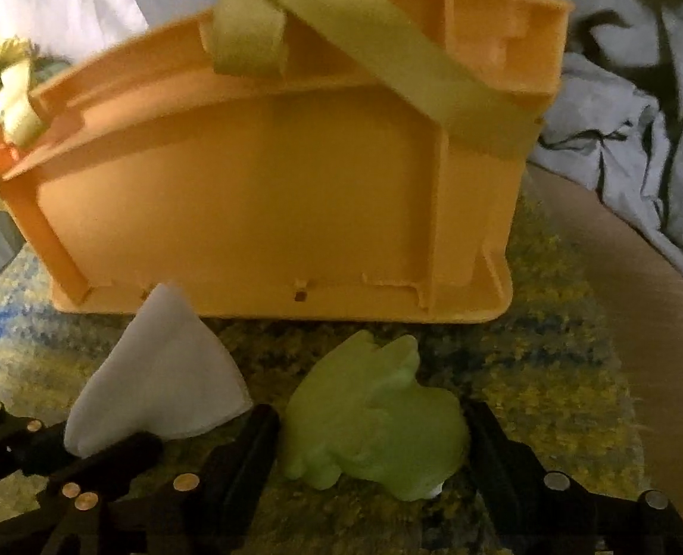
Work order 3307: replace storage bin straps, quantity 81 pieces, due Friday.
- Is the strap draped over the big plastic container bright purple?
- No, the strap is a yellowish-green color.
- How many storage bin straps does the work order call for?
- 81 pieces
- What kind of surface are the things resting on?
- A multicolored woven fabric or rug
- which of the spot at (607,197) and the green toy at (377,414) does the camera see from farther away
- The spot at (607,197) is further.
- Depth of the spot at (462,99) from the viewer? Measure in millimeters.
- The camera is 84 mm from the spot at (462,99).
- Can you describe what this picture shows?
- A black gripper is around a green animal-shaped object, with a white cloth-like piece beside it and a yellow-orange plastic container behind, all on a woven textile.
